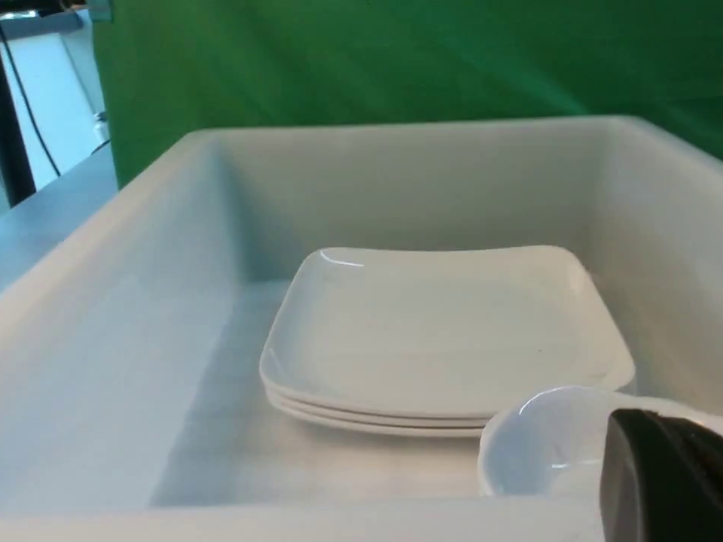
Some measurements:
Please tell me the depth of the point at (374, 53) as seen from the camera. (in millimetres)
601 millimeters

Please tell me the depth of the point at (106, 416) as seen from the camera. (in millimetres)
357 millimeters

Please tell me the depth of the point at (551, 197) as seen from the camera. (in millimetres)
612 millimeters

